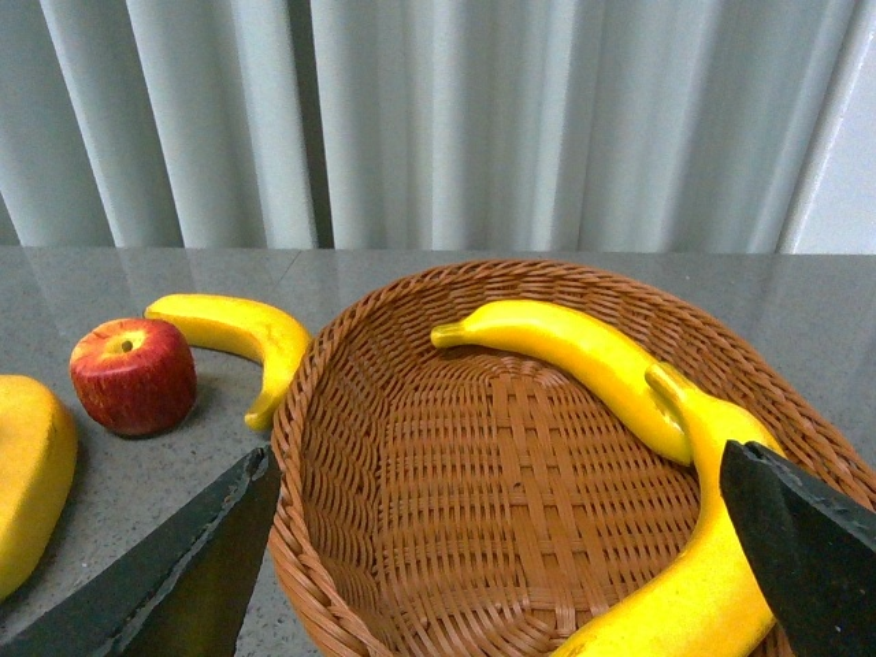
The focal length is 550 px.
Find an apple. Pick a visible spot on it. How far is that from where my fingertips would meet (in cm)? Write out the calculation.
Where the fingertips would meet: at (481, 457), depth ≈ 10.0 cm
Apple: at (132, 366), depth ≈ 31.7 cm
Forward = object depth − fingertip depth = 31.7 − 10.0 = 21.7 cm
Right of the fingertips ≈ -18.7 cm
Down from the fingertips ≈ -0.4 cm
Total distance = √(forward² + right² + down²) = √(21.7² + (-18.7)² + (-0.4)²) = 28.6 cm
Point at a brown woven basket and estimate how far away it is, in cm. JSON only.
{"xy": [470, 507], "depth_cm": 27.9}
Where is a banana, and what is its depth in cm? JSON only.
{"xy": [251, 329], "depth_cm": 39.1}
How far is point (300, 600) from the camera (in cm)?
17.4
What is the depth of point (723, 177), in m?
0.613
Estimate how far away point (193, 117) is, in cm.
57.3
